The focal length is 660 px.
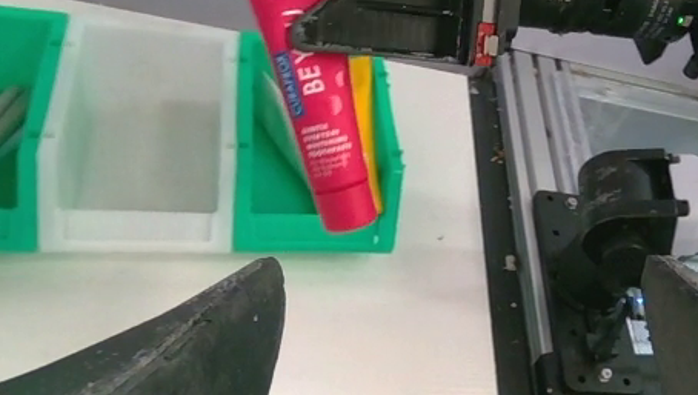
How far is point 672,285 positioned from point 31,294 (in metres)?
0.46

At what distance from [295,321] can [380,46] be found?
25.0 cm

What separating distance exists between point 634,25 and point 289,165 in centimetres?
33.7

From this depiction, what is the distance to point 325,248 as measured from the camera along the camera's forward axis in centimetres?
51.6

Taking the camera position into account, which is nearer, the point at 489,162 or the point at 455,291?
the point at 455,291

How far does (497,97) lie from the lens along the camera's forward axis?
70.6cm

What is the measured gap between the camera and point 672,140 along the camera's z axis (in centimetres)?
70.6

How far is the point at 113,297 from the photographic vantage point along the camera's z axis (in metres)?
0.49

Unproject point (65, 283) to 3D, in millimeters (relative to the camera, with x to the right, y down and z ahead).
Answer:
(-191, 59, 496)

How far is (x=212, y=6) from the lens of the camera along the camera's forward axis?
0.73m

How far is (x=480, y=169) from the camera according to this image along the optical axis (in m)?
0.64

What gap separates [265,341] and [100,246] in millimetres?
374

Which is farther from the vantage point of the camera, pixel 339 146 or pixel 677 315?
pixel 339 146

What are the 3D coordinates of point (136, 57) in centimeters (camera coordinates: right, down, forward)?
(-16.6, -11.2, 56.6)

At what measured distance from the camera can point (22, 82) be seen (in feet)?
1.86

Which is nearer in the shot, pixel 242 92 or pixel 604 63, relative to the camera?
pixel 242 92

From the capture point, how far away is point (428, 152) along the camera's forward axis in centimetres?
63.1
